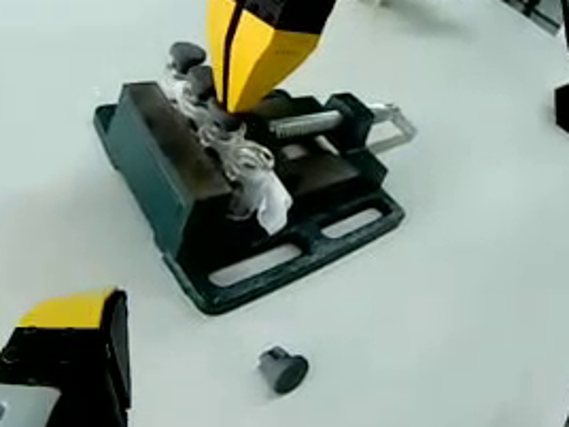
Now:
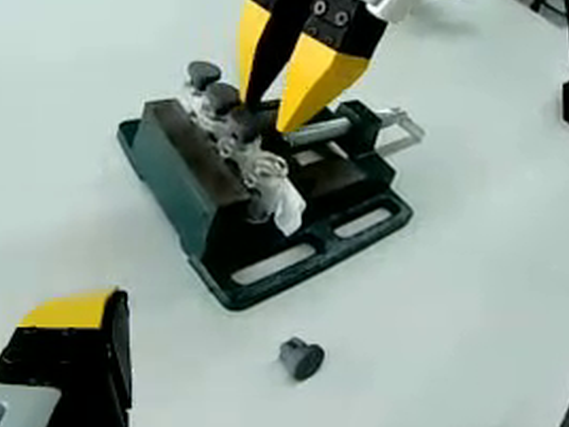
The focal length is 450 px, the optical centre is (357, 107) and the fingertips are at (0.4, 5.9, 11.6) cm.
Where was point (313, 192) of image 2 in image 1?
[299, 188]
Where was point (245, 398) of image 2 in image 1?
[226, 408]
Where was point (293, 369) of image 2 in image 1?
[274, 382]
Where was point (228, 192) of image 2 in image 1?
[207, 185]
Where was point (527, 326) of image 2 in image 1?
[523, 333]
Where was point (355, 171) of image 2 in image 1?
[345, 167]
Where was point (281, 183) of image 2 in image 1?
[266, 177]
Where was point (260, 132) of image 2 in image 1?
[244, 121]
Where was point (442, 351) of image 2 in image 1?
[436, 360]
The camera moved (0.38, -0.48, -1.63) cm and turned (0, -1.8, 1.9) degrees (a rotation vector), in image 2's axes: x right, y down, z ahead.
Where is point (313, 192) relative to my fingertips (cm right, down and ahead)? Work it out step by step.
In image 1: (299, 188)
Lens distortion: small
With the camera's turn undone = (299, 188) rotated by (0, 1.8, -1.9) degrees = (316, 189)
Shift in x = 316 - 313 = 3 px, too small to triangulate
Depth ≈ 24.4 cm
Right of the camera = (x - centre x) · depth / focal length = (313 - 357) · 24.4 / 450 = -2.4 cm
Down from the camera = (y - centre y) · depth / focal length = (192 - 107) · 24.4 / 450 = 4.6 cm
From the fingertips = (right, down, depth) - fingertips = (-2.4, 4.6, 24.4) - (0.4, 5.9, 11.6) = (-2.8, -1.3, 12.8) cm
Between the fingers? no
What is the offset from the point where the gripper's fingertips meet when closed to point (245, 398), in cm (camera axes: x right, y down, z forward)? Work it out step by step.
In image 1: (226, 408)
Lens distortion: too large to triangulate
Depth ≈ 15.1 cm
Right of the camera ≈ -4.6 cm
Down from the camera ≈ 11.9 cm
From the fingertips = (right, down, depth) - fingertips = (-4.6, 11.9, 15.1) - (0.4, 5.9, 11.6) = (-5.0, 6.0, 3.5) cm
Between the fingers? no
